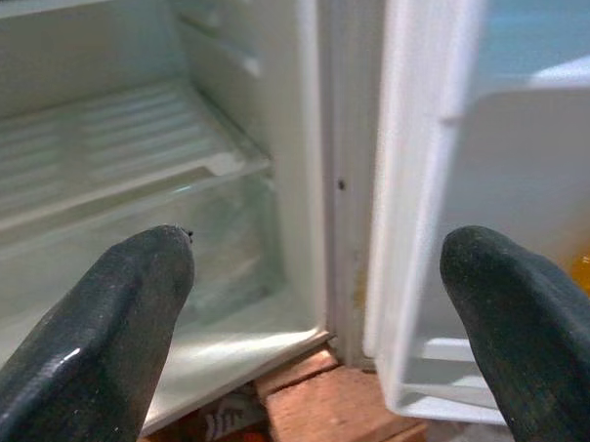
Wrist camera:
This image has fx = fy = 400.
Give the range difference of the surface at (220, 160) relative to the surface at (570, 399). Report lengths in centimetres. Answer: About 34.6 cm
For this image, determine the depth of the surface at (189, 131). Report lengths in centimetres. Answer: About 44.0 cm
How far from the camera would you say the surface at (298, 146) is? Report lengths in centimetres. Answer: About 36.4 cm
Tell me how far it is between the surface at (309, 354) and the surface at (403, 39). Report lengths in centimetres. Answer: About 44.8 cm
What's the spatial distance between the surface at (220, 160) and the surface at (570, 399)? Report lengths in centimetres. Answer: About 37.6 cm
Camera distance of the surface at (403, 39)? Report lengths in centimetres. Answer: About 19.6 cm
